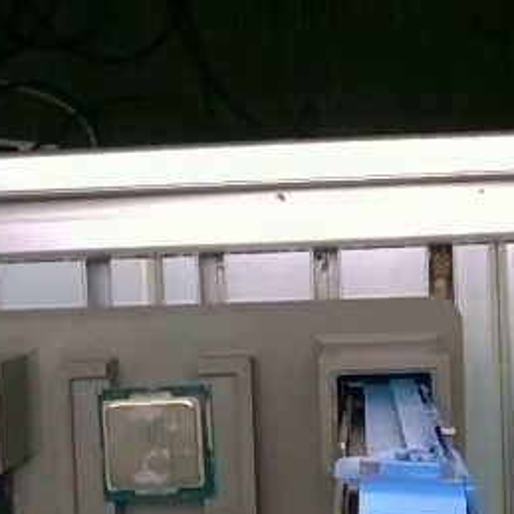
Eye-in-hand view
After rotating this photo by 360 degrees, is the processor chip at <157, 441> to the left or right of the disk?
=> left
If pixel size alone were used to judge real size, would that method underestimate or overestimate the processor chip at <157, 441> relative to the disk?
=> underestimate
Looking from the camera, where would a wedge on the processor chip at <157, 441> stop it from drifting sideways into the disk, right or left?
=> right
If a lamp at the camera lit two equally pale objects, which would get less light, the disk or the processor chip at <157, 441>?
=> the processor chip
